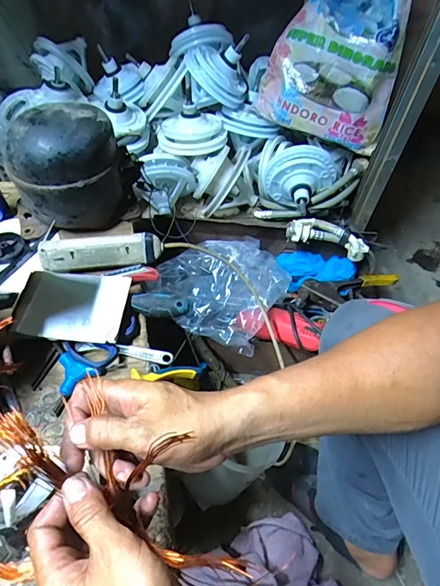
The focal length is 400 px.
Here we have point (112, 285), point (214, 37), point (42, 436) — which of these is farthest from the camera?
point (214, 37)

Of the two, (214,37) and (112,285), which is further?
(214,37)

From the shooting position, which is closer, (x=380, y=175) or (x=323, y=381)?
(x=323, y=381)

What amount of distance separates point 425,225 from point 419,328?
1006mm

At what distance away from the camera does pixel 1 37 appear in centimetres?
95.9

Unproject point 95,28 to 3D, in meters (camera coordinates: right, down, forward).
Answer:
(-0.348, -0.741, 1.130)

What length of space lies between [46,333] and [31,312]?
0.038 m

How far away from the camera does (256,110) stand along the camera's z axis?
0.848 meters

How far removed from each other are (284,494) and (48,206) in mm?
629

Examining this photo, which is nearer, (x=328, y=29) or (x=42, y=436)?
(x=42, y=436)

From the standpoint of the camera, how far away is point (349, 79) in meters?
0.747

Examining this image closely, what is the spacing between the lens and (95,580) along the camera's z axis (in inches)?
9.48

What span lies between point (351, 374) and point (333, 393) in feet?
0.075

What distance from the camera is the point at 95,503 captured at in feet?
0.900

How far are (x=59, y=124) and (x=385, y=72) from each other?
22.40 inches

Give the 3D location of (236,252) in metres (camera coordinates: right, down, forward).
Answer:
(0.032, -0.079, 0.788)

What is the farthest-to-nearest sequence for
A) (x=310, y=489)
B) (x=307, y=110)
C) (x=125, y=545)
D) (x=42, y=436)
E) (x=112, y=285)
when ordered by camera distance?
(x=307, y=110)
(x=310, y=489)
(x=112, y=285)
(x=42, y=436)
(x=125, y=545)

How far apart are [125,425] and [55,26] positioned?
135.6 centimetres

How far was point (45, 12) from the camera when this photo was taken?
1.193 meters

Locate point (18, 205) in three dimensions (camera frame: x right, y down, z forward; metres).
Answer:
(-0.339, -0.147, 0.678)

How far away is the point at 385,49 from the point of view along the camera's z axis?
2.349 feet

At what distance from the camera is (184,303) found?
0.561 meters

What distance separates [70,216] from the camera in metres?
0.607
